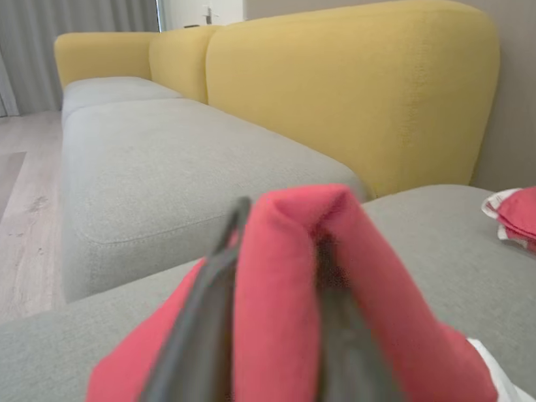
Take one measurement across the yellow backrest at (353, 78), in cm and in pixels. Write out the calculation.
Physical size ≈ 42.6 cm
Edge pixels: (345, 8), (367, 188)
Size in pixels = √((367 − 345)² + (188 − 8)²) = 181 px
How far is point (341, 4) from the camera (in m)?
1.093
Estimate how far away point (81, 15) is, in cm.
282.3
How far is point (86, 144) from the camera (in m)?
0.779
